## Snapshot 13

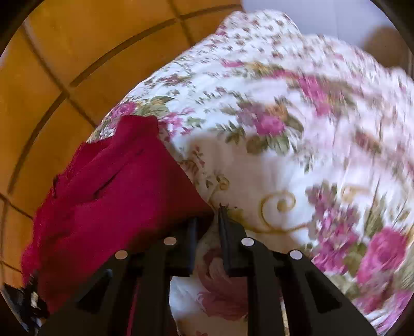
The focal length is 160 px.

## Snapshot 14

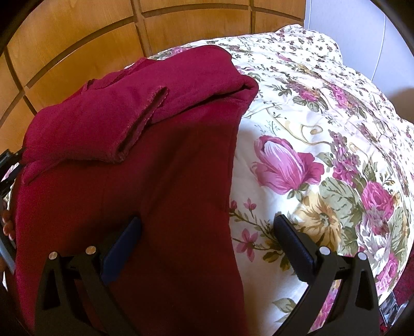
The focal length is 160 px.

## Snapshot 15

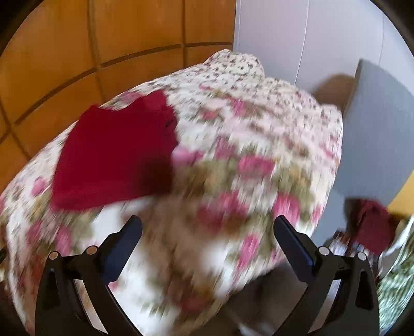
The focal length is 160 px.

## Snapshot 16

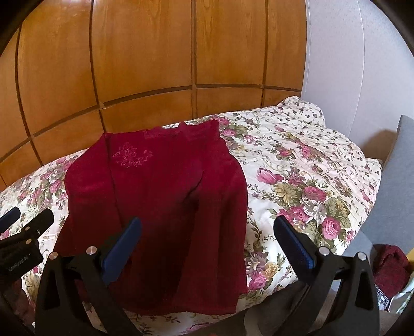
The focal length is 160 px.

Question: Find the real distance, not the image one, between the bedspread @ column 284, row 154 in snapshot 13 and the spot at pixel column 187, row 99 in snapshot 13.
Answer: 177 mm

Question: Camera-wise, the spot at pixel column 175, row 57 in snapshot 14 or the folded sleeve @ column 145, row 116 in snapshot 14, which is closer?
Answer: the folded sleeve @ column 145, row 116 in snapshot 14

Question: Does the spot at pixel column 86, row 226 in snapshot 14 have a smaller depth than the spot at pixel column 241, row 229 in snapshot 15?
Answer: yes

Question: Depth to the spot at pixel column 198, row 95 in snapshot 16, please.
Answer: 612 mm

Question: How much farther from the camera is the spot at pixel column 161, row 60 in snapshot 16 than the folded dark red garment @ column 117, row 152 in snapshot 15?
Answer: 289 mm

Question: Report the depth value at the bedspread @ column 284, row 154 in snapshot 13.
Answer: 135 mm

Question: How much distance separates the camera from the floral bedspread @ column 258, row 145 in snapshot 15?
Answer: 288 mm

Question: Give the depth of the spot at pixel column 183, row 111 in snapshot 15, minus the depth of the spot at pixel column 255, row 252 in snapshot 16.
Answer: 153 mm

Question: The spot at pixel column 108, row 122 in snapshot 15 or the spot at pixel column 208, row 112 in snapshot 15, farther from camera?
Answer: the spot at pixel column 208, row 112 in snapshot 15

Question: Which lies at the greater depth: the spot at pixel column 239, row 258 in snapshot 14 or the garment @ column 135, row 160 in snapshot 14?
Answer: the garment @ column 135, row 160 in snapshot 14

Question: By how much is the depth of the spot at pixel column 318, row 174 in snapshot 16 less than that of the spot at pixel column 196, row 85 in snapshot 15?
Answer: 136 mm

